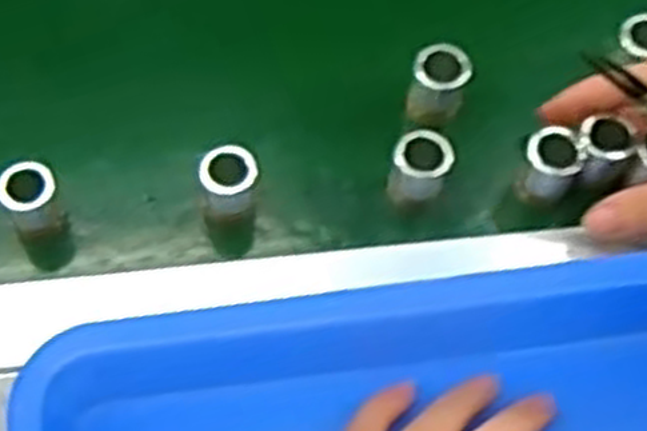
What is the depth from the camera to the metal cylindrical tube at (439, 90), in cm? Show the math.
Opposite edges: (438, 42), (438, 127)
True span parallel to the image plane ≈ 3.8 cm
Span in the image = 127 − 42 = 85 px
Focal length ≈ 980 px
Distance from the camera = focal length × true span ÷ span in the image = 980 × 3.8 ÷ 85 = 43.8 cm
